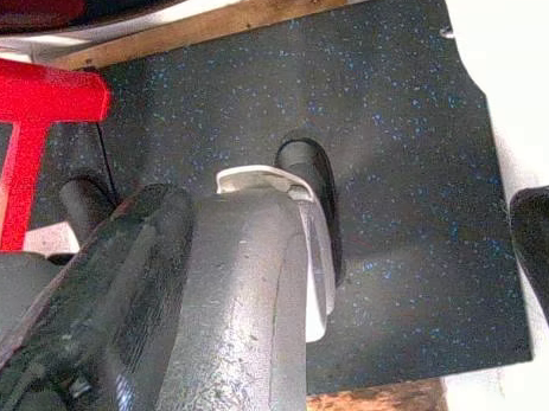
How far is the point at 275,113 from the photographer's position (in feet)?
1.924

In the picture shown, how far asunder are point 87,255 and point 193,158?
55.0cm

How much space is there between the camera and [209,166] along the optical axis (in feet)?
1.997

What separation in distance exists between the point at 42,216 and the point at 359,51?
475 millimetres

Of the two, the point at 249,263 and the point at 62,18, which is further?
the point at 62,18

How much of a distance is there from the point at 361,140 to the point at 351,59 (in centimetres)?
9.8

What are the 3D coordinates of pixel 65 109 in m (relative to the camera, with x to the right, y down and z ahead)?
(-0.239, -0.110, 0.541)

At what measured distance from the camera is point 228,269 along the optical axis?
13.5cm

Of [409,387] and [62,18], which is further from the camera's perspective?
[409,387]

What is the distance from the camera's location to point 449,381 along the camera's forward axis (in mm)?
742

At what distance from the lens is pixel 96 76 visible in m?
0.600

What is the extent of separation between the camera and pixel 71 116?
55.4 centimetres

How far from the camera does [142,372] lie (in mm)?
68

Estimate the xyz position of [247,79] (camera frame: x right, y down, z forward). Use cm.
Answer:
(-3.3, -15.6, 58.4)

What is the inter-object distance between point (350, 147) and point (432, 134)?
0.326 ft

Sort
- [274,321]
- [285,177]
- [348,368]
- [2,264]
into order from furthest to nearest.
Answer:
[348,368] → [2,264] → [285,177] → [274,321]

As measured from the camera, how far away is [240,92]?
23.15 inches

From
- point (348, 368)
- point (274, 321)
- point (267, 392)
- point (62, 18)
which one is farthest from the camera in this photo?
point (348, 368)

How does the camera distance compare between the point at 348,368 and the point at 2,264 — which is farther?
the point at 348,368

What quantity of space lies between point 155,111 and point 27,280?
275mm

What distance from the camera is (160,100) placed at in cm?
60.2

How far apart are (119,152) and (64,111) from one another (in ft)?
0.311

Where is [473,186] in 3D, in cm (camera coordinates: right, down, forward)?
(24.3, -2.3, 57.5)
